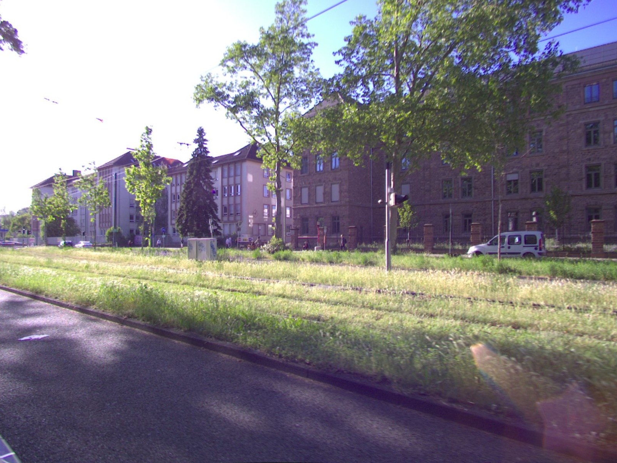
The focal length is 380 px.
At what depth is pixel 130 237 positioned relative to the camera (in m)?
77.1

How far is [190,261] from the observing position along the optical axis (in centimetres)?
1791

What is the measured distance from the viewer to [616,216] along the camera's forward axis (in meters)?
35.8

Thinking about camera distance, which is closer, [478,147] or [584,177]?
[478,147]

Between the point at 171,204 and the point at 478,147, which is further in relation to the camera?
the point at 171,204

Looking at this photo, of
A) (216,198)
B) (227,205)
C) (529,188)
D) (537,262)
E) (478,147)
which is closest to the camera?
(537,262)

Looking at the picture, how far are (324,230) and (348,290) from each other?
3048 cm

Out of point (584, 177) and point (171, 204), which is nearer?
point (584, 177)

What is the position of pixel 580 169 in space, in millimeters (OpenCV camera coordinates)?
(24813, -5506, 37232)

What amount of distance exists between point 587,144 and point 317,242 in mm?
26263

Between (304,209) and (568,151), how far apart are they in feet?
91.0

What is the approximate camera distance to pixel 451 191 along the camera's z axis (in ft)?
145

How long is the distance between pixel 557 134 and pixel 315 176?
982 inches

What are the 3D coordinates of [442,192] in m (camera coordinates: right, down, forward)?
(15.06, -4.27, 44.78)

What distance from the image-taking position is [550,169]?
38540 millimetres

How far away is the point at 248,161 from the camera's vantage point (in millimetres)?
62674

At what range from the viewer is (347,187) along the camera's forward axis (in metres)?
45.5

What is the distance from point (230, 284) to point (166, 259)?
9.97 meters

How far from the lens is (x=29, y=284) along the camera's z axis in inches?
405

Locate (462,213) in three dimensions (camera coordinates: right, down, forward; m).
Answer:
(16.71, -1.96, 43.45)

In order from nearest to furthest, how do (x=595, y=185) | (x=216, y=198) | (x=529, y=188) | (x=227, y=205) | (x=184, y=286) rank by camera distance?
(x=184, y=286), (x=595, y=185), (x=529, y=188), (x=227, y=205), (x=216, y=198)

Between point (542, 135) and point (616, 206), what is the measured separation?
881 cm

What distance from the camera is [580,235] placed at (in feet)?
122
